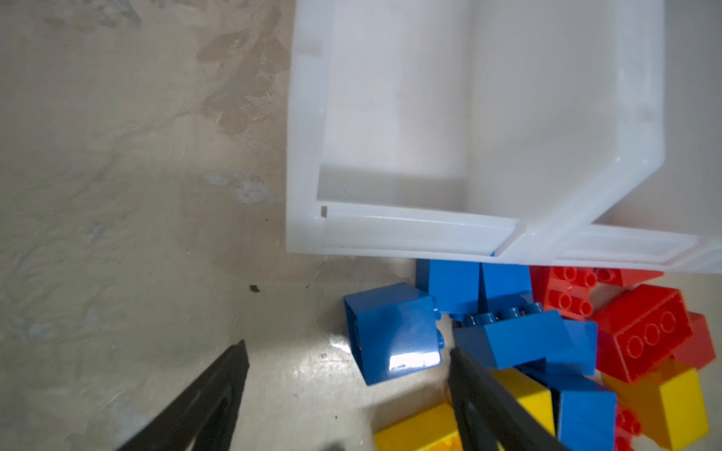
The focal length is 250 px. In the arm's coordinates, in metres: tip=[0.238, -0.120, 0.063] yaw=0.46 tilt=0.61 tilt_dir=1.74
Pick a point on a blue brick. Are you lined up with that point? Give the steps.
Blue brick: pixel (447, 279)
Going straight down, the gripper lands at: (330, 325)
Offset right in the image ≈ 0.065 m
Offset up in the image ≈ 0.023 m
Image right, in the arm's axes = (cos(yaw), sin(yaw)) = (cos(0.46), sin(0.46)) = (0.896, 0.444)
Image up, in the arm's axes = (-sin(yaw), cos(yaw)) = (-0.444, 0.896)
Move = offset right × image right + offset up × image up = 0.065 × (0.896, 0.444) + 0.023 × (-0.444, 0.896) = (0.048, 0.049) m
New position = tip + move = (0.238, -0.120) + (0.048, 0.049) = (0.286, -0.071) m
Length of the move = √(0.048² + 0.049²) = 0.069 m
Lined up (within 0.02 m)? 0.069 ≥ 0.02, so no
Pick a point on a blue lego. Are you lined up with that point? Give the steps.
Blue lego: pixel (507, 342)
Going straight down, the gripper lands at: (330, 325)
Offset right in the image ≈ 0.089 m
Offset up in the image ≈ -0.005 m
Image right, in the arm's axes = (cos(yaw), sin(yaw)) = (cos(0.46), sin(0.46)) = (0.896, 0.444)
Image up, in the arm's axes = (-sin(yaw), cos(yaw)) = (-0.444, 0.896)
Move = offset right × image right + offset up × image up = 0.089 × (0.896, 0.444) + (-0.005) × (-0.444, 0.896) = (0.082, 0.035) m
New position = tip + move = (0.238, -0.120) + (0.082, 0.035) = (0.320, -0.085) m
Length of the move = √(0.082² + 0.035²) = 0.089 m
Lined up (within 0.02 m)? 0.089 ≥ 0.02, so no
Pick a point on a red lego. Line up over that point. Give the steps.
Red lego: pixel (562, 285)
Going straight down, the gripper lands at: (330, 325)
Offset right in the image ≈ 0.143 m
Offset up in the image ≈ 0.018 m
Image right, in the arm's axes = (cos(yaw), sin(yaw)) = (cos(0.46), sin(0.46)) = (0.896, 0.444)
Image up, in the arm's axes = (-sin(yaw), cos(yaw)) = (-0.444, 0.896)
Move = offset right × image right + offset up × image up = 0.143 × (0.896, 0.444) + 0.018 × (-0.444, 0.896) = (0.120, 0.080) m
New position = tip + move = (0.238, -0.120) + (0.120, 0.080) = (0.358, -0.040) m
Length of the move = √(0.120² + 0.080²) = 0.144 m
Lined up before moving (within 0.02 m)? 0.144 ≥ 0.02, so no
